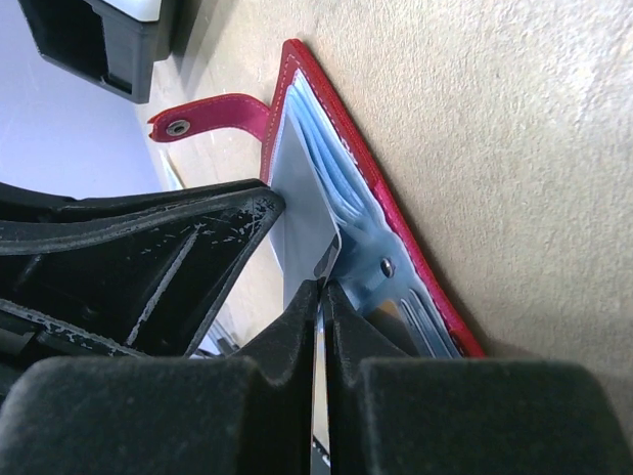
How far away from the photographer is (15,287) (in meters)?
0.126

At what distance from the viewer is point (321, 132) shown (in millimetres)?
126

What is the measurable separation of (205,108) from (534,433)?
15.5 centimetres

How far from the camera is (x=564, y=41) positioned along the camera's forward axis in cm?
6.2

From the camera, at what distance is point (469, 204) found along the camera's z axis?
9.0 cm

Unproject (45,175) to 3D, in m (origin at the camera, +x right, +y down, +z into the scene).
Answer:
(-0.400, -0.091, 0.596)

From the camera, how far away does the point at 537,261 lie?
0.079m

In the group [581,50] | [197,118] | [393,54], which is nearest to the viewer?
[581,50]

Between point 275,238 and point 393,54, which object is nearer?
point 393,54

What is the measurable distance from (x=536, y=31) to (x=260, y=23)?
0.115 m

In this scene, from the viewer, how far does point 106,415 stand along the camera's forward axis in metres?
0.032

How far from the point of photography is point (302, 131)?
0.134 metres

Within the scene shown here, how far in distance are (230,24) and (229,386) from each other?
0.595 feet

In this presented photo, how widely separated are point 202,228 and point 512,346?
0.361 feet

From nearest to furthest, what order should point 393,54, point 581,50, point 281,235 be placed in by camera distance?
1. point 581,50
2. point 393,54
3. point 281,235

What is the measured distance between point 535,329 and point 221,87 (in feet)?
0.636

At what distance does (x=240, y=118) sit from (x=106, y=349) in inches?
4.02

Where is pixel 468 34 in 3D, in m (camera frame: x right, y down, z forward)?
(0.029, -0.039, 0.077)

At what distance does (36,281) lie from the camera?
0.129 meters

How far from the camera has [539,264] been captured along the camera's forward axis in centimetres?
7.9

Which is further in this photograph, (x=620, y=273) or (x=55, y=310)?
(x=55, y=310)

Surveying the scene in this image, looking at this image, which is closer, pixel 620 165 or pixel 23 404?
pixel 23 404

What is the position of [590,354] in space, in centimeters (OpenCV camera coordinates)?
(5.3, 2.3, 7.5)
